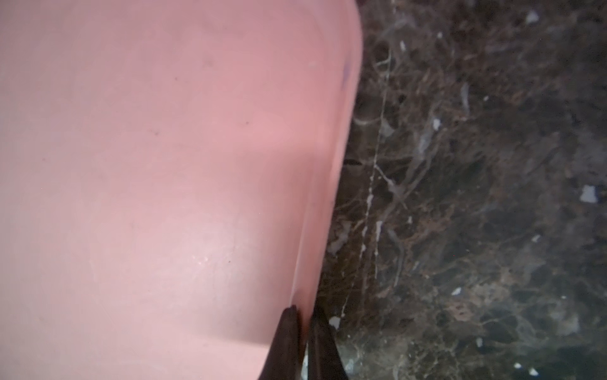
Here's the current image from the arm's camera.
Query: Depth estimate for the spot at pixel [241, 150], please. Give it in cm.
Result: Roughly 8.7 cm from the viewpoint.
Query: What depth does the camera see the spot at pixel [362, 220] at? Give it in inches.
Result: Close to 3.7 in.
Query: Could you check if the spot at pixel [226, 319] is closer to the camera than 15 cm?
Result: Yes.
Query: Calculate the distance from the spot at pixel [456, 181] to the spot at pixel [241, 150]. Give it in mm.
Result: I get 89 mm.
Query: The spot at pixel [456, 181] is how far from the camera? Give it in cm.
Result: 8.8 cm, roughly.
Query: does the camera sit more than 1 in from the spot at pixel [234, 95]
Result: Yes.
